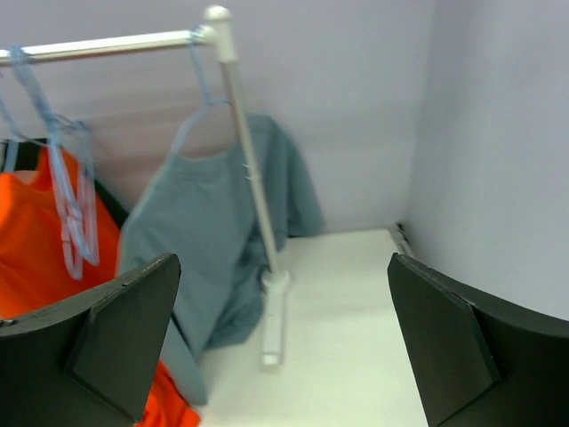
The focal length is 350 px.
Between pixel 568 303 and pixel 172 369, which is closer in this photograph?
pixel 568 303

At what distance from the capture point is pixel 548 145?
1.259 ft

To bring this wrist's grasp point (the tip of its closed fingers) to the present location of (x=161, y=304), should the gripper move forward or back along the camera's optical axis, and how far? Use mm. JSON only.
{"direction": "back", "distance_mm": 18}

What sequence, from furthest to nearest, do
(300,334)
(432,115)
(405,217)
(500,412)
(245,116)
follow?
(405,217), (432,115), (300,334), (245,116), (500,412)

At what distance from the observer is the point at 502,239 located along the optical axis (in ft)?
1.568

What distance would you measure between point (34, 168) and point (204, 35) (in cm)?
42.3

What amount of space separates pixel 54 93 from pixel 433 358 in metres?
0.762

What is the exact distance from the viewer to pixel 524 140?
16.43 inches

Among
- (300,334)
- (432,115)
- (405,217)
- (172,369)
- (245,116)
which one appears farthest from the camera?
(405,217)

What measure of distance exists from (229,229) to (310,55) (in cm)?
34.6

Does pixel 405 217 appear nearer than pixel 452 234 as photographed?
No

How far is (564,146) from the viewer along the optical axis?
362 millimetres

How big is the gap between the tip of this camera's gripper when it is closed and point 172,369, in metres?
0.380

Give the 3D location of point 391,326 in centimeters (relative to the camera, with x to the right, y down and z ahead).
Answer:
(19.2, 19.8, 60.7)

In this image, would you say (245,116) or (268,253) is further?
(268,253)

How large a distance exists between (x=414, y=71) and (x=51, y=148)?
625 mm

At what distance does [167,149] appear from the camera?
0.725 m

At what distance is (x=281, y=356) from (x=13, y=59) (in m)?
0.553

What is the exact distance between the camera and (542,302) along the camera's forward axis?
0.414 meters

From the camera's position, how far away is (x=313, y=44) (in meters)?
0.623

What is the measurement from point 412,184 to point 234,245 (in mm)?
436

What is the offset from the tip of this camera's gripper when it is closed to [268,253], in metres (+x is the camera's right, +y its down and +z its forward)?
(-0.023, 0.056, 0.497)

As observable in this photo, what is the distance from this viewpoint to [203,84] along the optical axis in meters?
0.652

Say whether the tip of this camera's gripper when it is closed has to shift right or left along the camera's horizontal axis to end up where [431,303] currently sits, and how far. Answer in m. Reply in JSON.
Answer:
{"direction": "right", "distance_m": 0.045}

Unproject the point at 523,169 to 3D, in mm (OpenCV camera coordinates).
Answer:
(297, -52, 425)

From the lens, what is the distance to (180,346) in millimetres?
448

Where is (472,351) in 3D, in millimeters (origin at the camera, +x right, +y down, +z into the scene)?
(45, 33, 82)
